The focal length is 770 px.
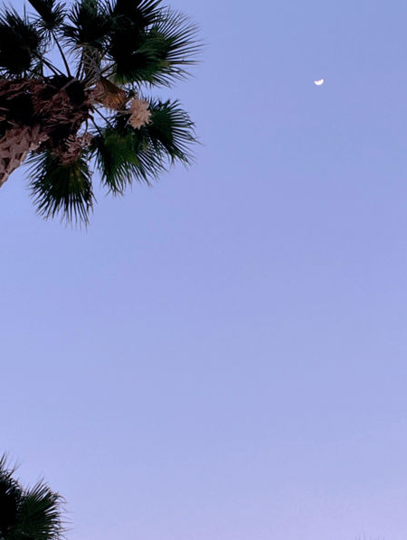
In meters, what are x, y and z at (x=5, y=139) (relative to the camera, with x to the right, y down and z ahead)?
(-2.06, -1.36, 8.19)

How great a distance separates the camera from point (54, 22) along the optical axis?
32.3 feet

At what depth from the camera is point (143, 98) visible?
33.2 feet

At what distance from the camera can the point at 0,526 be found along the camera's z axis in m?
9.62

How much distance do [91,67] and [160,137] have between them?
1.83 meters

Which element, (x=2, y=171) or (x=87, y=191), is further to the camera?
(x=87, y=191)

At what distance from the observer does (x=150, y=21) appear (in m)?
9.91

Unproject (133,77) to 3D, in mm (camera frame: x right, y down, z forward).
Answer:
(-880, -2429, 9851)

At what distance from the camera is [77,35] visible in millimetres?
9667

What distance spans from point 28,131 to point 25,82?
2.03ft

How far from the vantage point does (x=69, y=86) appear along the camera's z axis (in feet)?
29.7

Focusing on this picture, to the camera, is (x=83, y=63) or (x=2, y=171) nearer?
(x=2, y=171)

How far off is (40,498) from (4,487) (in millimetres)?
474

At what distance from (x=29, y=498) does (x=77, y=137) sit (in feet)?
15.0

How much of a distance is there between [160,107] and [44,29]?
6.66 ft

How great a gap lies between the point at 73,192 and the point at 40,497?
404 centimetres

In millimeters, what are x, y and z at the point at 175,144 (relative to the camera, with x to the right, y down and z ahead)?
(-405, -1800, 11122)

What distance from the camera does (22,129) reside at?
27.8 ft

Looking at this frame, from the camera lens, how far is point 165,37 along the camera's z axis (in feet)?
33.2

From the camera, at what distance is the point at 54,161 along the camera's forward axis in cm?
1041

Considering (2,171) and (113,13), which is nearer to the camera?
(2,171)
